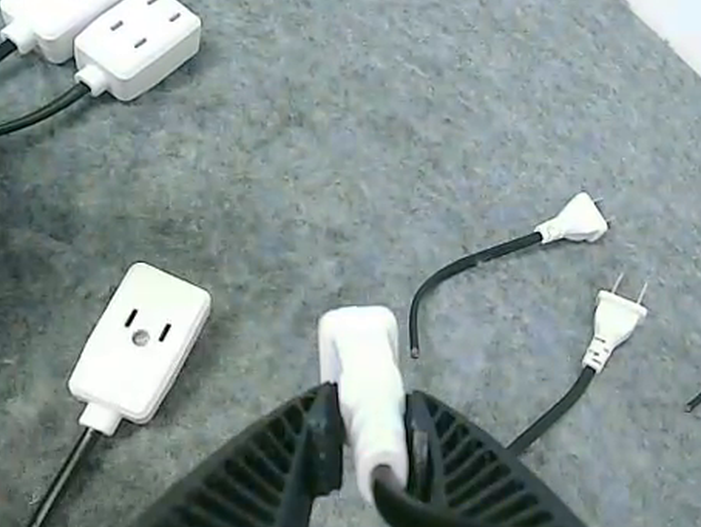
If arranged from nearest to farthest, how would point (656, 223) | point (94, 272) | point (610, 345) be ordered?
point (94, 272), point (610, 345), point (656, 223)

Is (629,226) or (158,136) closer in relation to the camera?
(158,136)

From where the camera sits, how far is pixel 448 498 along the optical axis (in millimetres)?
100

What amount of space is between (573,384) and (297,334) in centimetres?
12.7

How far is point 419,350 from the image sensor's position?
0.946 feet

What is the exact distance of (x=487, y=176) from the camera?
0.34 metres

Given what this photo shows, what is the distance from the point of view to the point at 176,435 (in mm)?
249

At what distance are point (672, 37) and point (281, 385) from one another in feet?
1.19

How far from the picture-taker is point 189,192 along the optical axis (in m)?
0.29

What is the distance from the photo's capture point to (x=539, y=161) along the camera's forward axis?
0.36m

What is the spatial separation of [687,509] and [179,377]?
0.22m

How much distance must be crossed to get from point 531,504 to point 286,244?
0.21 meters

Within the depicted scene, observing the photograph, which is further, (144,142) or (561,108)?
(561,108)

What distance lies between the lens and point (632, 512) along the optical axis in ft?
0.93

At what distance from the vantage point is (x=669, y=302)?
346mm

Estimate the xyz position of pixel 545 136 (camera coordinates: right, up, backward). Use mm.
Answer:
(106, 69, -373)

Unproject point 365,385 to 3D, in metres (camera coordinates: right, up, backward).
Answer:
(0.003, -0.023, -0.128)

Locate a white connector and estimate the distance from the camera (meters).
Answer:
(362, 359), 0.134 meters
